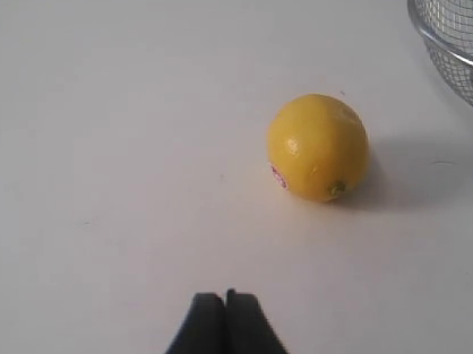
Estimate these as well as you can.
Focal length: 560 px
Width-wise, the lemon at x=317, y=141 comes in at 53 mm.
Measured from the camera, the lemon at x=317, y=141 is 288 mm away.
